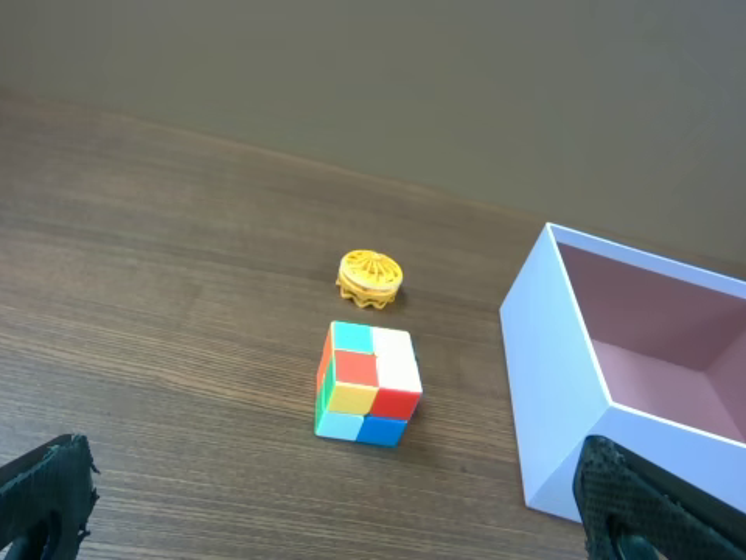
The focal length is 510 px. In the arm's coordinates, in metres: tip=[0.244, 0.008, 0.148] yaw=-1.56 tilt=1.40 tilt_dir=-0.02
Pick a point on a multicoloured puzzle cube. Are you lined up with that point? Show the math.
Multicoloured puzzle cube: pixel (369, 386)
Where the gripper would land, going straight down: below the image
Gap right in the image ≈ 0.044 m
Gap up in the image ≈ 0.129 m
Image right, in the arm's axes = (cos(yaw), sin(yaw)) = (cos(-1.56), sin(-1.56)) = (0.011, -1.000)
Image up, in the arm's axes = (-sin(yaw), cos(yaw)) = (1.000, 0.011)
Move = gap right × image right + gap up × image up = 0.044 × (0.011, -1.000) + 0.129 × (1.000, 0.011) = (0.129, -0.043) m
Target = tip + move = (0.244, 0.008) + (0.129, -0.043) = (0.373, -0.035) m
Length of the move = √(0.129² + (-0.043)²) = 0.136 m
Lined up (within 0.02 m)? 0.136 ≥ 0.02, so no
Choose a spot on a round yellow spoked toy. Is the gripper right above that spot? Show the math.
Round yellow spoked toy: pixel (369, 280)
Where the gripper would land, going straight down: below the image
Gap right in the image ≈ 0.058 m
Gap up in the image ≈ 0.262 m
Image right, in the arm's axes = (cos(yaw), sin(yaw)) = (cos(-1.56), sin(-1.56)) = (0.011, -1.000)
Image up, in the arm's axes = (-sin(yaw), cos(yaw)) = (1.000, 0.011)
Move = gap right × image right + gap up × image up = 0.058 × (0.011, -1.000) + 0.262 × (1.000, 0.011) = (0.263, -0.055) m
Target = tip + move = (0.244, 0.008) + (0.263, -0.055) = (0.507, -0.047) m
Length of the move = √(0.263² + (-0.055)²) = 0.269 m
Lined up (within 0.02 m)? 0.269 ≥ 0.02, so no
